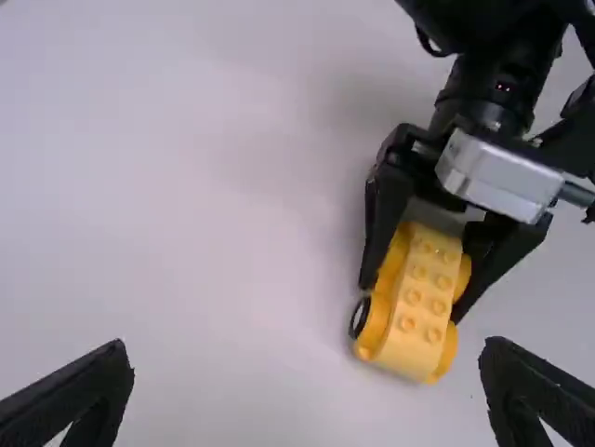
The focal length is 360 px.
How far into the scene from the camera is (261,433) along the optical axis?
20.9 cm

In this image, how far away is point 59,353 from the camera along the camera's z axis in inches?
8.32

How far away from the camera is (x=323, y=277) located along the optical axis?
249 millimetres

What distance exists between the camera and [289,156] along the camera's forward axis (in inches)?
11.17

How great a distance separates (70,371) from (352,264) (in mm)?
200

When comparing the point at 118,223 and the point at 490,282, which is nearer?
the point at 490,282

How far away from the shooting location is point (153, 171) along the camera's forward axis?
264mm

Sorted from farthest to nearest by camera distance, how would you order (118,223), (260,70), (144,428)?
(260,70)
(118,223)
(144,428)

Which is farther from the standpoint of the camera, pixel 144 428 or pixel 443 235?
pixel 443 235

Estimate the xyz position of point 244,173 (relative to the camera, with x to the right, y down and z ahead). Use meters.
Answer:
(-0.046, -0.040, 0.273)

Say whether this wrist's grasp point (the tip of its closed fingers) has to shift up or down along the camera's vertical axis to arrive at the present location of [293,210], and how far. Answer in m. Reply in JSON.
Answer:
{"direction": "up", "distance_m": 0.046}

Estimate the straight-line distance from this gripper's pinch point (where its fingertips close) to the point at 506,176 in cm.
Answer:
11.9

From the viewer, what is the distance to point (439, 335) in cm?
20.3

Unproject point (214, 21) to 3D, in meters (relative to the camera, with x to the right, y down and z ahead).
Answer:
(-0.084, -0.188, 0.330)

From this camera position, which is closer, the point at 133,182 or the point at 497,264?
the point at 497,264

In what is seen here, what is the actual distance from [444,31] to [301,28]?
0.598 feet

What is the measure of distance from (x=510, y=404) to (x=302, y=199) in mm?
204

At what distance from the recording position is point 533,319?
0.257 metres

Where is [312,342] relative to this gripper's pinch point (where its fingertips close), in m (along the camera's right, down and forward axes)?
(0.004, 0.039, 0.137)

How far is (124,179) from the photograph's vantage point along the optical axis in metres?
0.259

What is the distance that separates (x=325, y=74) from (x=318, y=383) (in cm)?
25.3

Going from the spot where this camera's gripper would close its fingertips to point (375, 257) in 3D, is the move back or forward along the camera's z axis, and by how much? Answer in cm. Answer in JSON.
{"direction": "forward", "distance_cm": 12.7}

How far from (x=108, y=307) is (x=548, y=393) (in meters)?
0.231

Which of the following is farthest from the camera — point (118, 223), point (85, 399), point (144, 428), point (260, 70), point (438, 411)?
point (260, 70)

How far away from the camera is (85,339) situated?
21.6 cm

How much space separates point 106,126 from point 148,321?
0.154 m

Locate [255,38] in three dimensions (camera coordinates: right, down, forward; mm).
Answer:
(-46, -171, 328)
